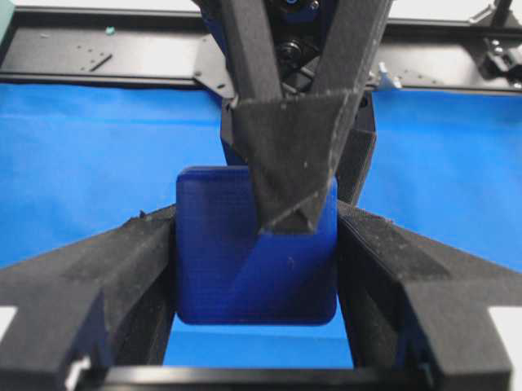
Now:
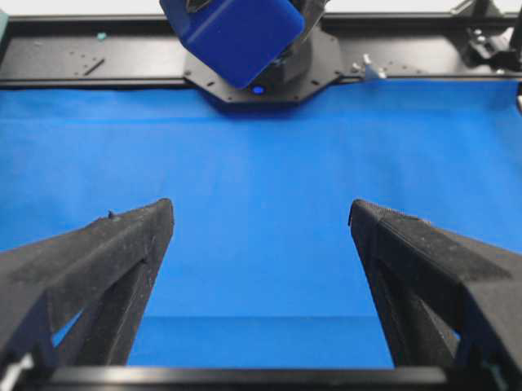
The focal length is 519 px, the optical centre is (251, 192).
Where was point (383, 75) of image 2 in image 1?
[398, 84]
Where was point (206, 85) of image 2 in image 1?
[216, 88]
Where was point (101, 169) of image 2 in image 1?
[105, 171]
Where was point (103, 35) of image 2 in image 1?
[112, 29]
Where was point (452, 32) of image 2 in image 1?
[469, 42]
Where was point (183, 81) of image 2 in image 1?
[193, 82]
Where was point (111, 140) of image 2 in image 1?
[116, 141]
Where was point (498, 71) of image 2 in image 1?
[515, 85]
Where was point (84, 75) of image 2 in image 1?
[91, 71]
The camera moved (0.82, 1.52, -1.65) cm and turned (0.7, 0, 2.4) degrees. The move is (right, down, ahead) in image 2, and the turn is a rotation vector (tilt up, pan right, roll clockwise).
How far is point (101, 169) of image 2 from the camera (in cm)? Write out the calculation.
Match in image 1: (105, 171)
Lens distortion: small
Corrected for the turn = (105, 171) rotated by (-0.7, 0, -2.4) degrees = (104, 183)
Parallax in y = 183 − 169 = 14 px
Pixels from centre = 183 − 192 = -9 px
Depth = (focal length × move down − pixels from centre × move ahead) / parallax = (519 × 1.52 − (-9) × (-1.65)) / 14 = (788.88 − 14.85) / 14 = 774.03 / 14 = 55.3 cm
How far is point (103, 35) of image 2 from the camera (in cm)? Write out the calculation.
Match in image 1: (112, 29)
Lens distortion: small
Corrected for the turn = (112, 29) rotated by (-0.7, 0, -2.4) degrees = (106, 42)
Parallax in y = 42 − 35 = 7 px, too small to triangulate
Depth by eye ≈ 75.6 cm
